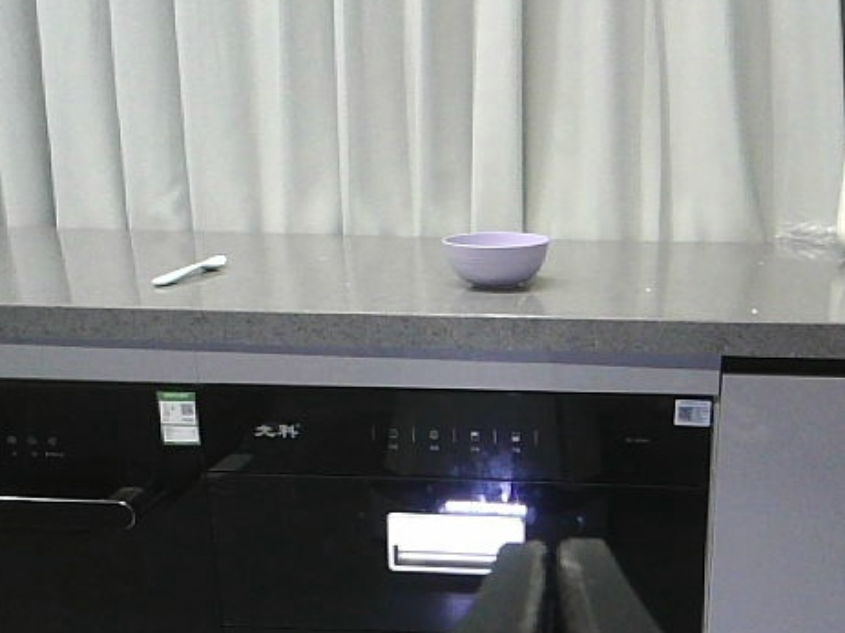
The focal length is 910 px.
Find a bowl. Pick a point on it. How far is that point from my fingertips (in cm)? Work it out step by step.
Where the fingertips would meet: pixel (557, 610), depth: about 12.0 cm
Bowl: pixel (497, 259), depth: about 107.6 cm
Ahead = object depth - fingertip depth = 107.6 - 12.0 = 95.6 cm
Right of the fingertips: about -7.0 cm
Down from the fingertips: about -17.7 cm
Straight-line distance = sqrt(ahead^2 + right^2 + down^2) = sqrt(95.6^2 + (-7.0)^2 + (-17.7)^2) = 97.5 cm
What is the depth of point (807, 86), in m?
1.510
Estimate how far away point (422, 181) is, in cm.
157.3
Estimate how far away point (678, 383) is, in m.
1.003
